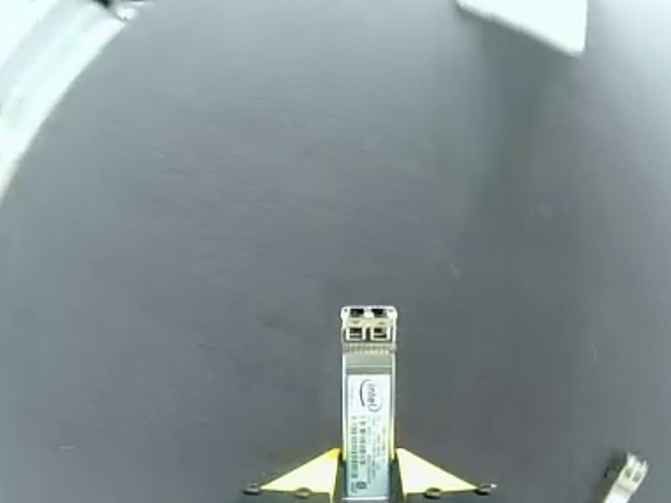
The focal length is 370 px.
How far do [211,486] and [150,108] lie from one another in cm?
17.6

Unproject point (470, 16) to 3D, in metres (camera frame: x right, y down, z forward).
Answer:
(0.071, -0.138, 0.171)

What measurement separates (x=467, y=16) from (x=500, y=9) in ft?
0.07

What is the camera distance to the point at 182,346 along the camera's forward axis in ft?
0.42

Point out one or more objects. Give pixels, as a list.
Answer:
- optical module (368, 394)

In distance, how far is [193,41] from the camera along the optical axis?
18.0 cm

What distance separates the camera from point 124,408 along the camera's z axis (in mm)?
122

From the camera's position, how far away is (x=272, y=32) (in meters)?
0.17

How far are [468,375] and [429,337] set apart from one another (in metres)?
0.02

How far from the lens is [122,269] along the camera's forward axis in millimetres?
140

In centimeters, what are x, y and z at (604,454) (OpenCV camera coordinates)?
(10.3, 7.4, 9.8)

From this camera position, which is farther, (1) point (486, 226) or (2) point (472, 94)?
(2) point (472, 94)

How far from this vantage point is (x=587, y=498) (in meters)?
0.09

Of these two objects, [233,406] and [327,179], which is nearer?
[233,406]

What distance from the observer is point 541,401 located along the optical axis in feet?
0.36

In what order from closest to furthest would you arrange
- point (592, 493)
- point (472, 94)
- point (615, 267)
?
1. point (592, 493)
2. point (615, 267)
3. point (472, 94)

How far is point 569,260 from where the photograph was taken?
0.408 feet

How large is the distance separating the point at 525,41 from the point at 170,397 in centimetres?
24.3
